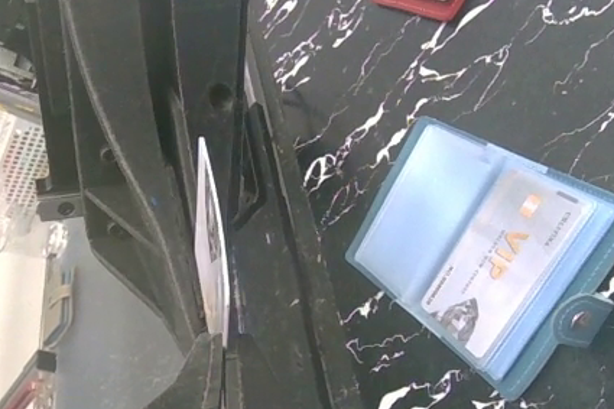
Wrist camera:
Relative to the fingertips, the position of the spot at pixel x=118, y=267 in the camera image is higher.
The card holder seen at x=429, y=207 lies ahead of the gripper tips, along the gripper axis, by 17.6 centimetres.
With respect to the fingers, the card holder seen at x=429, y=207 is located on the right.
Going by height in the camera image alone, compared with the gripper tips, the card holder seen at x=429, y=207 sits higher.
